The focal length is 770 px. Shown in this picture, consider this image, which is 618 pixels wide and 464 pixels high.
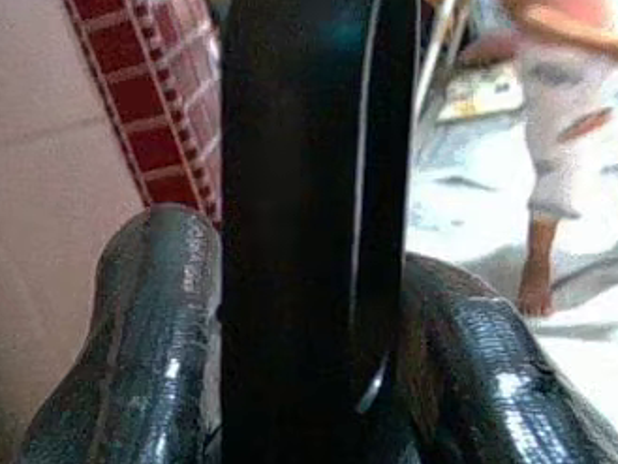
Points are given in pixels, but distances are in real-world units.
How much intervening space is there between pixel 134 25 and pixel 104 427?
1.999 feet

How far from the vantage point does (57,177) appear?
715 mm

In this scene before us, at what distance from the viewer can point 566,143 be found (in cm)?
137.0

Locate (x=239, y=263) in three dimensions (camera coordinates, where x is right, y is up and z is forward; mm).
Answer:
(-6, -3, 63)

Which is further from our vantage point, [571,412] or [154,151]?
[154,151]

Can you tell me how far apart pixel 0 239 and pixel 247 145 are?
77.6 cm

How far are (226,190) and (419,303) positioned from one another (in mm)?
24

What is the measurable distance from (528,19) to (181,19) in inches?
30.28

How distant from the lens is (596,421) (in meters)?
0.064

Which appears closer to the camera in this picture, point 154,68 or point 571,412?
point 571,412

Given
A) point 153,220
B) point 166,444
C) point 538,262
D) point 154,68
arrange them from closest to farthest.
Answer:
point 166,444 → point 153,220 → point 154,68 → point 538,262

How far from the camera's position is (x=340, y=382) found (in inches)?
2.46

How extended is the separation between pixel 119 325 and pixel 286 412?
0.019 metres

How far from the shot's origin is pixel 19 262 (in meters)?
0.783

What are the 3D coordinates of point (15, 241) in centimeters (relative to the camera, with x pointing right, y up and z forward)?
(-30.4, -1.0, 76.9)

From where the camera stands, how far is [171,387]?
0.209 ft

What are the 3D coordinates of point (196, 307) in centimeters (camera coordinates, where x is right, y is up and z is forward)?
(-1.1, -0.7, 7.4)

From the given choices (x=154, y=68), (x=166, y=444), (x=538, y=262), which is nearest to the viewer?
(x=166, y=444)

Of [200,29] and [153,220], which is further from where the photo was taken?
[200,29]

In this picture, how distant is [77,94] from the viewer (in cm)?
66.3

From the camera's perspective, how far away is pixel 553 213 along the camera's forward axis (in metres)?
1.444

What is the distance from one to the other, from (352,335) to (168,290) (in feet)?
0.070

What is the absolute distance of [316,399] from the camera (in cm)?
6.2
